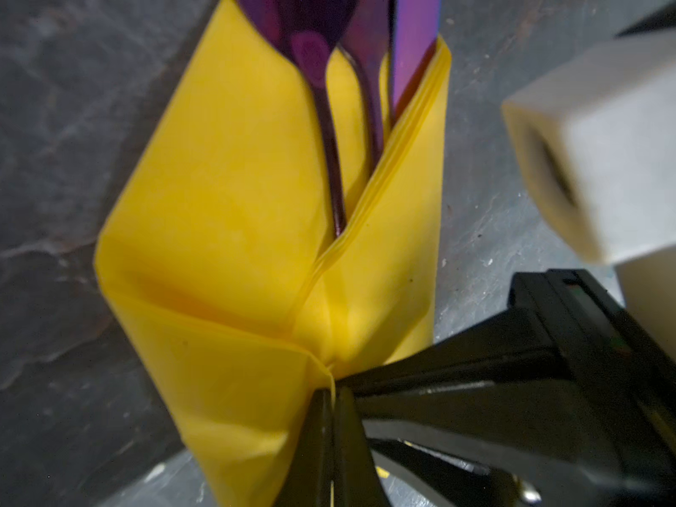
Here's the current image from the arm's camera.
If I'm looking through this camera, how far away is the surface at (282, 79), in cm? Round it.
7
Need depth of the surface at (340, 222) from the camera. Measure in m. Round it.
0.09
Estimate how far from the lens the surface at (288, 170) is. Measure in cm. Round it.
7
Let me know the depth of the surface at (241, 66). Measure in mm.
61
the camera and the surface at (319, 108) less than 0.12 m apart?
yes
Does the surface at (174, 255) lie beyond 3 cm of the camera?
yes
